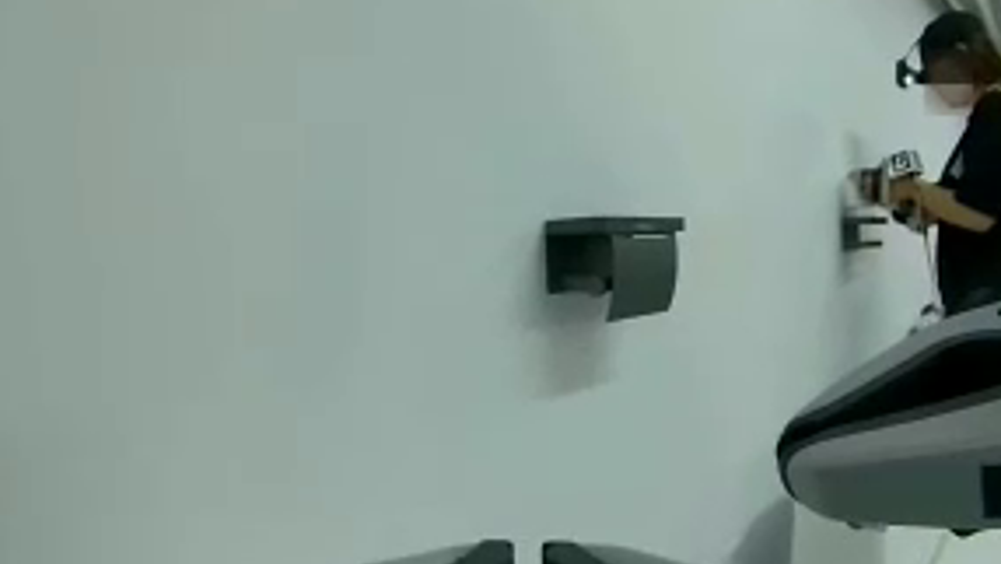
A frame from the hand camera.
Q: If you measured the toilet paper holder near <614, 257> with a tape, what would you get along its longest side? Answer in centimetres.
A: around 17.9 centimetres
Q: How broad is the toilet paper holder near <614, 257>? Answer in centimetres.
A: around 12.5 centimetres
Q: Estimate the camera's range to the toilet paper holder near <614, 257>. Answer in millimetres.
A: around 632 millimetres
